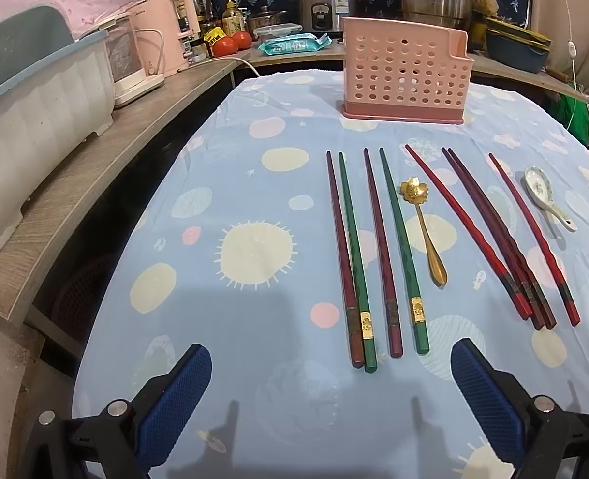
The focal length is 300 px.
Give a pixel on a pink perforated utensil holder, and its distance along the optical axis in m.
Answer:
(404, 74), 0.334 m

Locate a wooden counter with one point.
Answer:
(86, 175)

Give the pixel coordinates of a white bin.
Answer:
(14, 136)

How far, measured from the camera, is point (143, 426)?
0.200 ft

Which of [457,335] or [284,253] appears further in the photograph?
[284,253]

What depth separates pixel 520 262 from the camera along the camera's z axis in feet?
0.635

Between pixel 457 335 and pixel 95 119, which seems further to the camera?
pixel 95 119

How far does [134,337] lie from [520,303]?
11.55 inches

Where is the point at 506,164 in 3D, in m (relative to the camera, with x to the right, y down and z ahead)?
(0.257, -0.097, 0.290)

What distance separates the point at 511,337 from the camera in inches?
6.16

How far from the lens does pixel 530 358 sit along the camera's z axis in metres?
0.142

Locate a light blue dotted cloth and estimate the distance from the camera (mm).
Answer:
[251,252], 239 mm

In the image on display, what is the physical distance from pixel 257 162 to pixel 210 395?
0.248 m

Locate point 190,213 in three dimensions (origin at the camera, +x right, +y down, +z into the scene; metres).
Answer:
(-0.105, -0.027, 0.287)

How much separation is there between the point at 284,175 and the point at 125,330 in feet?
0.698

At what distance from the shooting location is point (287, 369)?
6.73 inches

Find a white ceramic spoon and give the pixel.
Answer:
[546, 194]

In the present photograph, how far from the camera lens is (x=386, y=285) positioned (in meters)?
0.200

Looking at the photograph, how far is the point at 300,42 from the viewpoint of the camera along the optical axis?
2.305ft

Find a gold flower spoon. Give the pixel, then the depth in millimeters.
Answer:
(425,228), 236 millimeters

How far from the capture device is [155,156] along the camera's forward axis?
0.440 meters

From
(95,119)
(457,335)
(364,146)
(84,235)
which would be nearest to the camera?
(457,335)

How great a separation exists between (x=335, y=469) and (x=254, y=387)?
70 millimetres
